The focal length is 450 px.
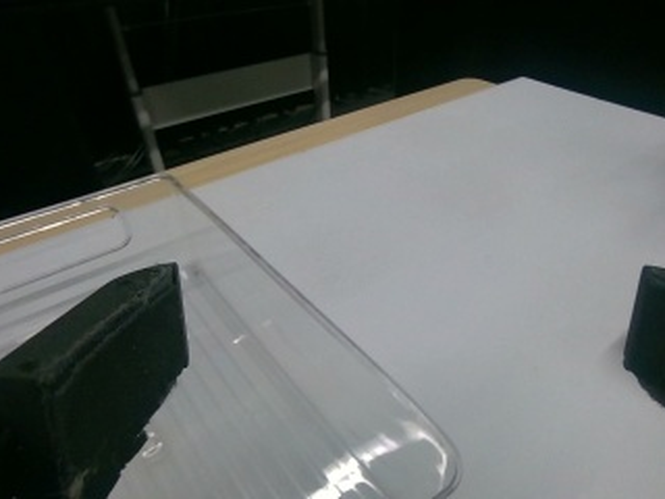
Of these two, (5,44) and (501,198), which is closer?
(501,198)

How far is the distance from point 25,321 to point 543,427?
32.2 centimetres

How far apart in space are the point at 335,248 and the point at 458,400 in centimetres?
15.3

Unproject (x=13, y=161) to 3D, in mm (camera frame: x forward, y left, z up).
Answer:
(1281, 867, 241)

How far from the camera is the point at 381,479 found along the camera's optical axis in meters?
0.211

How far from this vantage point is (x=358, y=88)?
7.066 feet

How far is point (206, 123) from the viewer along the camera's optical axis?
6.365 ft

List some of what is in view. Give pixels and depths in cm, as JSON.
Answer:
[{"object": "slot handle", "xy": [44, 248], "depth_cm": 36.8}]

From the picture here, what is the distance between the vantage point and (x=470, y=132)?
1.690 feet

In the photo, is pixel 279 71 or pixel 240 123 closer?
pixel 279 71

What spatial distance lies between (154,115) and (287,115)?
0.604m

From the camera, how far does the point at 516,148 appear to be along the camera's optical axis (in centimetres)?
47.7

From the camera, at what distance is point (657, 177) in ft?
1.372

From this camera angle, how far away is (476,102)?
583 mm

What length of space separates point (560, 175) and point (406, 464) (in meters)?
0.334

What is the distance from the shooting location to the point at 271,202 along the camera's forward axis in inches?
16.09

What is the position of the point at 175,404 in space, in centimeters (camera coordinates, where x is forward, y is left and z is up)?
(25.0, 8.5, -8.4)

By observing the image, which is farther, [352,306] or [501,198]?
[501,198]
